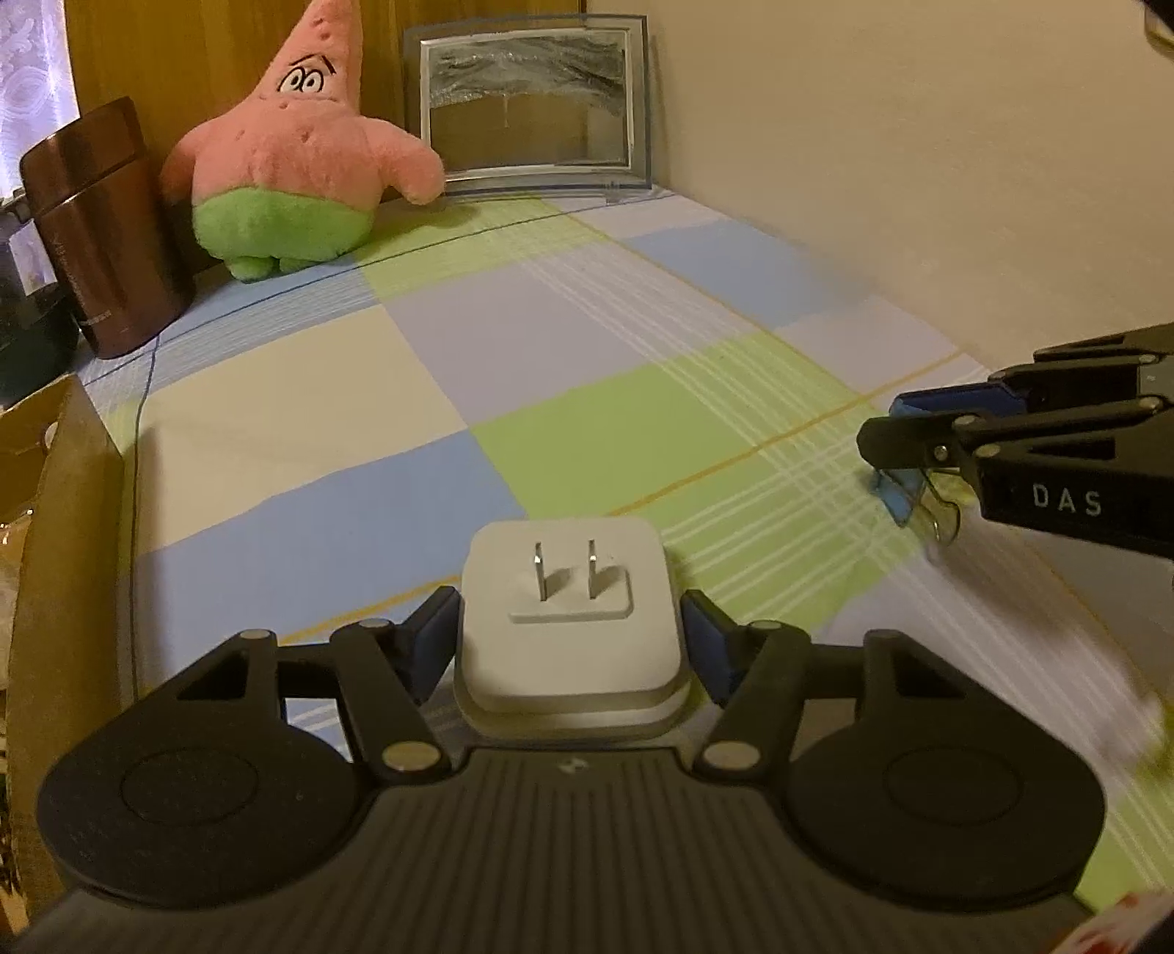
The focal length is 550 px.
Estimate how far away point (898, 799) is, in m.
0.046
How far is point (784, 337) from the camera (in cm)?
28.2
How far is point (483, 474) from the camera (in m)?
0.215
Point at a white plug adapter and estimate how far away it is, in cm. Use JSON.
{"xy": [572, 647], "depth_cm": 12.6}
